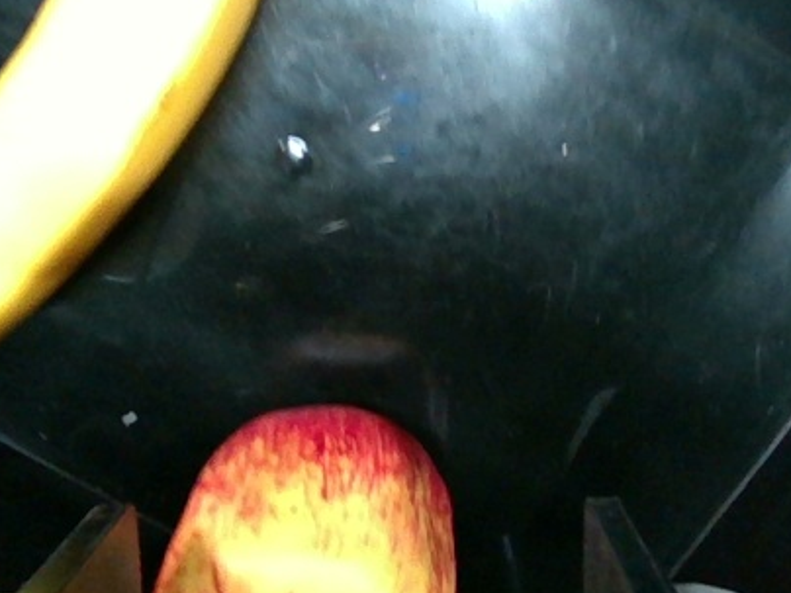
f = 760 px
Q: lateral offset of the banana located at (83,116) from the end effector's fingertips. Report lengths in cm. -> left: 5.7 centimetres
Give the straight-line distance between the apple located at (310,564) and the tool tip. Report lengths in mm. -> about 19 millimetres
